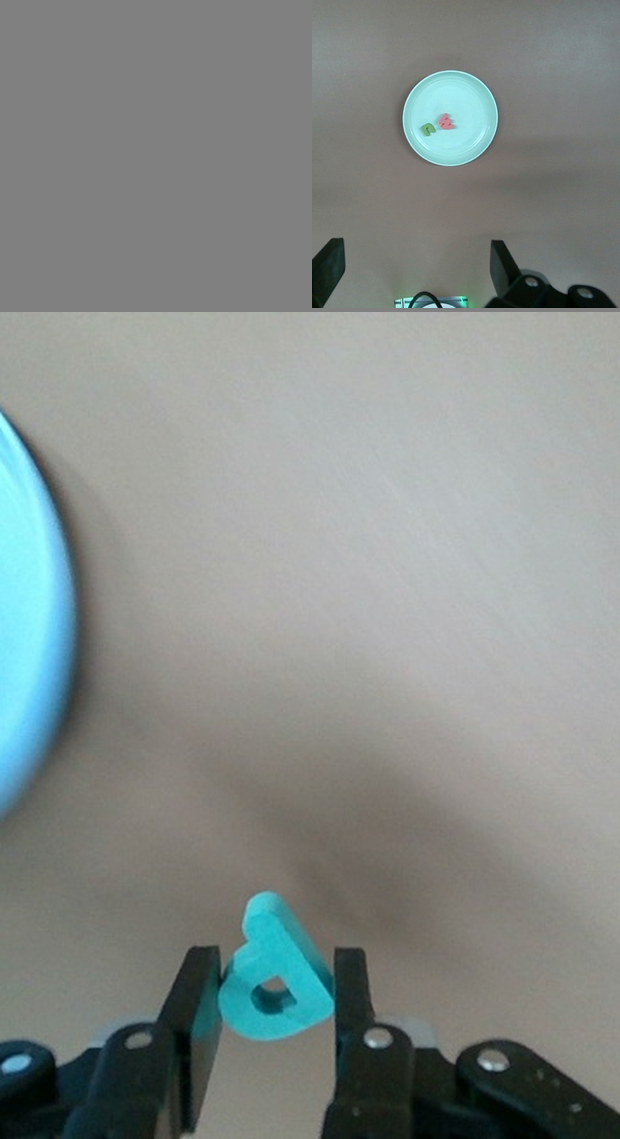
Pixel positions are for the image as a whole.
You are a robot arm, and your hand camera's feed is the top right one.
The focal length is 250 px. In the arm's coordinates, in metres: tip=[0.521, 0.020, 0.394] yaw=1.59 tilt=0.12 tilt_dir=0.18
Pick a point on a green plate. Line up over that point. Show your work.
Green plate: at (468, 96)
Where the gripper would land: (426, 140)
Error right in the picture ~ 0.092 m
Error up in the picture ~ 0.093 m
Picture right, in the arm's axes = (cos(yaw), sin(yaw)) = (cos(1.59), sin(1.59)) = (-0.019, 1.000)
Picture up, in the arm's axes = (-sin(yaw), cos(yaw)) = (-1.000, -0.019)
Move = error right * picture right + error up * picture up = 0.092 * (-0.019, 1.000) + 0.093 * (-1.000, -0.019) = (-0.095, 0.090) m
Target = tip + move = (0.521, 0.020) + (-0.095, 0.090) = (0.426, 0.110) m
Length of the move = sqrt((-0.095)**2 + 0.090**2) = 0.131 m
Lined up before moving (within 0.02 m)? 0.131 >= 0.02, so no
